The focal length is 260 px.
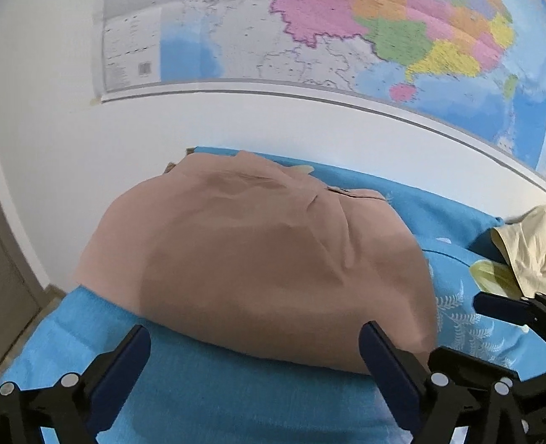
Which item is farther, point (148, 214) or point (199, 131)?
point (199, 131)

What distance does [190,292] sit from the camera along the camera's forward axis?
0.15 m

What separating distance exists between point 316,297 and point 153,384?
0.12 meters

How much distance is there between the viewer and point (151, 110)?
37.2 cm

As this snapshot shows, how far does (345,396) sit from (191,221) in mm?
179

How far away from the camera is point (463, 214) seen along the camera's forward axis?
12.78 inches

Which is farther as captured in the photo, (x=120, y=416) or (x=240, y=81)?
(x=240, y=81)

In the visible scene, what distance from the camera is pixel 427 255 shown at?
278 mm

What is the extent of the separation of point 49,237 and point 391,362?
39.35 inches

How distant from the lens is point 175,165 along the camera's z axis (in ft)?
1.15

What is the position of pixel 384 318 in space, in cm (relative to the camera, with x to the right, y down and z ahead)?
(7.4, 6.1, 15.1)

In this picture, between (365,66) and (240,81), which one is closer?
(365,66)

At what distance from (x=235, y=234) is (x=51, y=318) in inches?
6.52

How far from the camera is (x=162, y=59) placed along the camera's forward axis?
0.32 meters

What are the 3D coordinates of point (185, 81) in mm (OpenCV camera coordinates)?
(-126, -218, 338)

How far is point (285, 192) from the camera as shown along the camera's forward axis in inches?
10.82

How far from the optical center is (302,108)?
33.0 cm

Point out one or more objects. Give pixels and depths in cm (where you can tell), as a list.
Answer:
- folded tan garment (261, 258): 17.4 cm
- large map (337, 27)
- blue patterned bedsheet (253, 418): 11.6 cm
